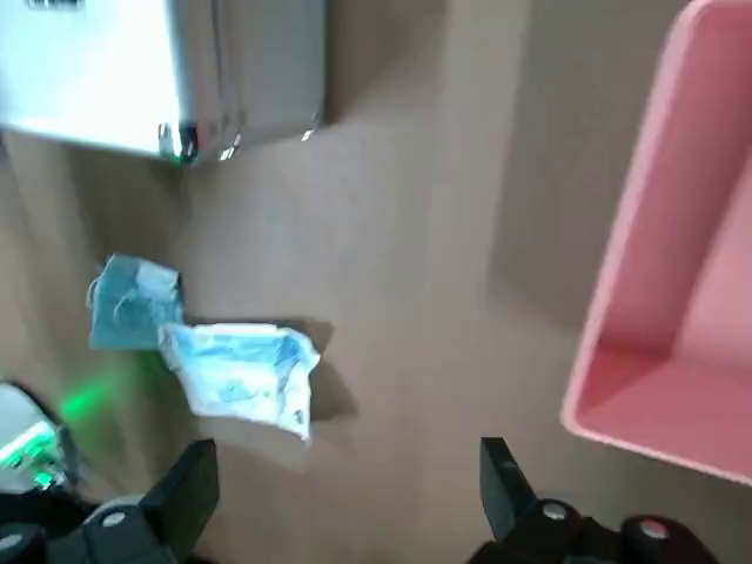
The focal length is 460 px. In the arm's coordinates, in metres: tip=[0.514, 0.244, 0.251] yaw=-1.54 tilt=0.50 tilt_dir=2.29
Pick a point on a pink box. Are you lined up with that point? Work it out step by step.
Pink box: at (662, 382)
Going straight down, the gripper lands at: (489, 234)
Error right in the picture ≈ 0.137 m
Error up in the picture ≈ -0.083 m
Picture right, in the arm's axes = (cos(yaw), sin(yaw)) = (cos(-1.54), sin(-1.54)) = (0.031, -1.000)
Picture up, in the arm's axes = (-sin(yaw), cos(yaw)) = (1.000, 0.031)
Move = error right * picture right + error up * picture up = 0.137 * (0.031, -1.000) + (-0.083) * (1.000, 0.031) = (-0.079, -0.140) m
New position = tip + move = (0.514, 0.244) + (-0.079, -0.140) = (0.435, 0.104) m
Length of the move = sqrt((-0.079)^2 + (-0.140)^2) = 0.161 m
Lined up (within 0.02 m)? 0.161 >= 0.02, so no
